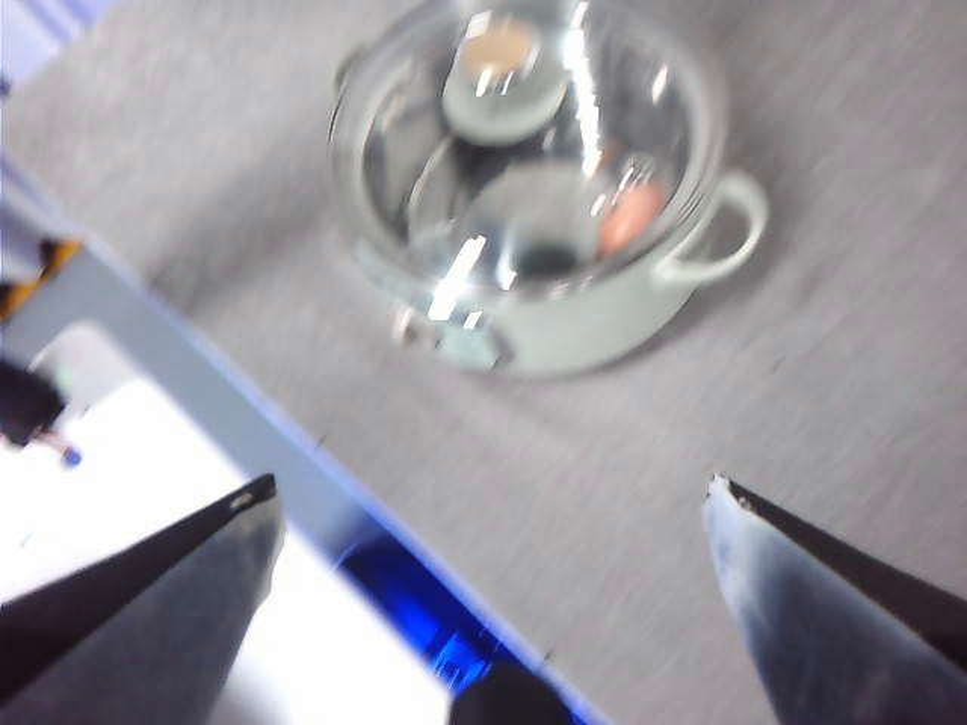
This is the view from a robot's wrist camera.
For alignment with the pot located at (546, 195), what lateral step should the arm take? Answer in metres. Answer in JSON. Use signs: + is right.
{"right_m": 0.041}
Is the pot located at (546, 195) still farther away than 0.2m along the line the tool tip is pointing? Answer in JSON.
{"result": true}
